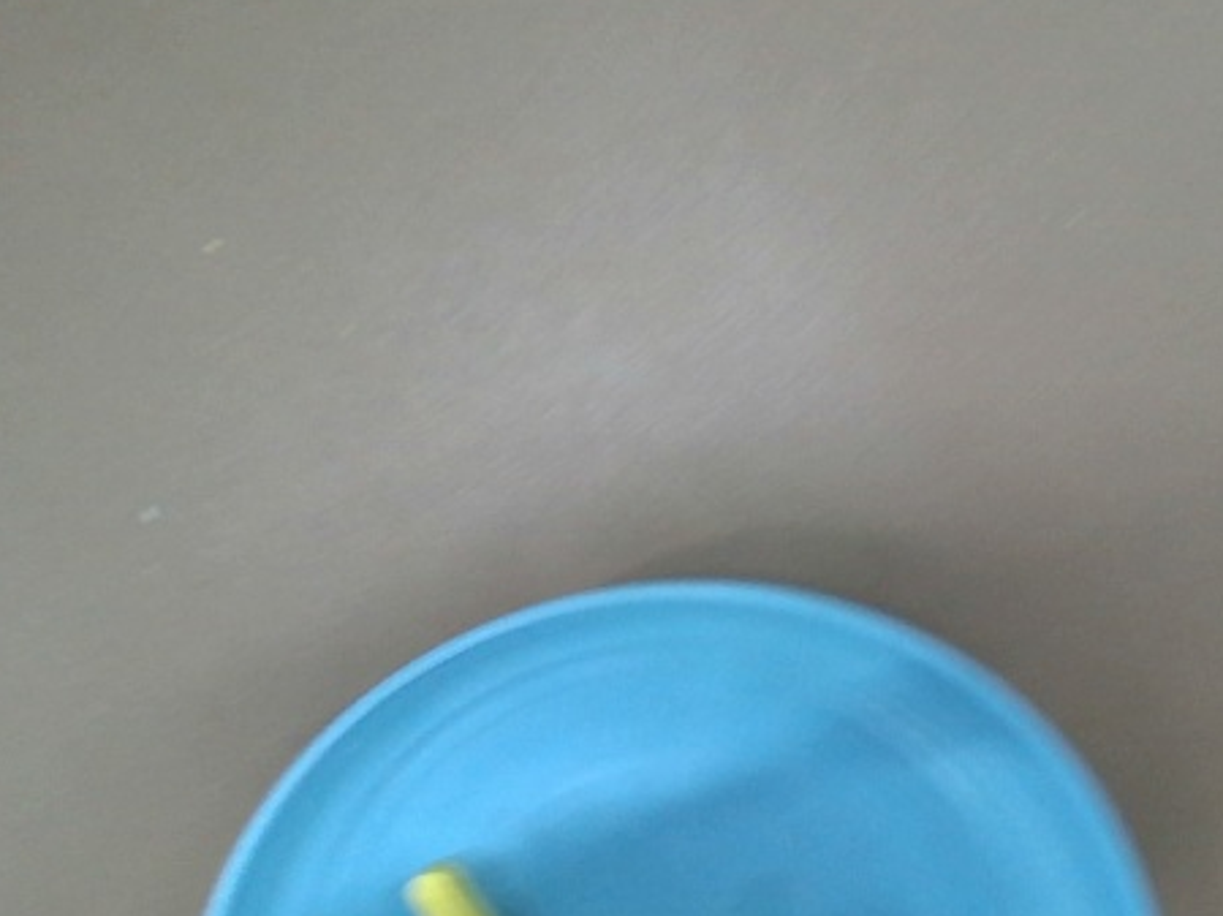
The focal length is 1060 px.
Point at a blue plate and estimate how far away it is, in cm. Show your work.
Pixel: (699, 789)
Endpoints: (210, 903), (1150, 903)
Span in pixels = 1150 - 210 = 940 px
Physical span ~ 19.2 cm
Distance = focal length * physical span / span in pixels = 1060 * 19.2 / 940 = 21.7 cm
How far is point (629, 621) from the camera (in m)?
0.213
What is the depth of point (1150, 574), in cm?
23.6
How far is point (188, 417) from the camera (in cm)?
22.0
